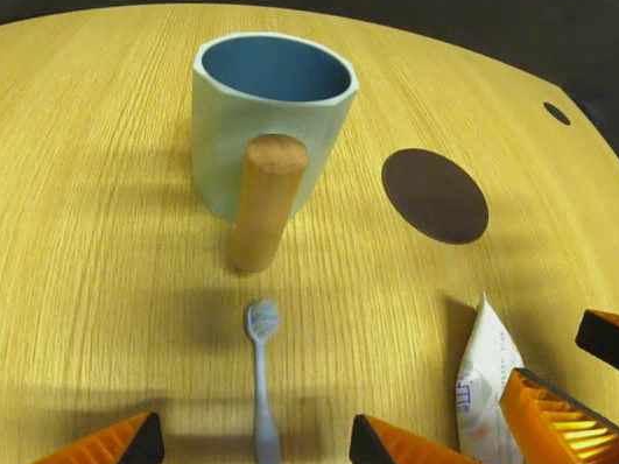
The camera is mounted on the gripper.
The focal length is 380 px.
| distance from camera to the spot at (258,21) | 15.3 inches |
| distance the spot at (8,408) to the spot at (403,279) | 9.2 inches |
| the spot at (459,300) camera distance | 8.6 inches |
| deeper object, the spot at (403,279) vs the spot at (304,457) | The spot at (403,279) |
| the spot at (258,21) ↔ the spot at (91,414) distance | 18.5 inches |
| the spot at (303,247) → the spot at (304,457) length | 5.1 inches |
